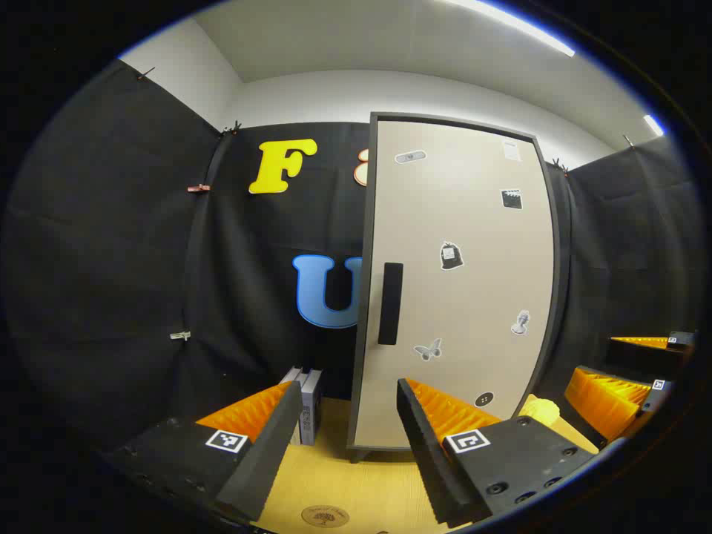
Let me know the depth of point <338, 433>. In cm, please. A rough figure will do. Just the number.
59

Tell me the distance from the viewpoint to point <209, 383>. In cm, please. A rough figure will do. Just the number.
83

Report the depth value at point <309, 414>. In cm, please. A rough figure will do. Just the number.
49

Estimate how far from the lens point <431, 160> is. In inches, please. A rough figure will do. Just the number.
15

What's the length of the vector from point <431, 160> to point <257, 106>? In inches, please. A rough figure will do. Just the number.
48

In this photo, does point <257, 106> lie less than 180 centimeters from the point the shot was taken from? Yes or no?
yes

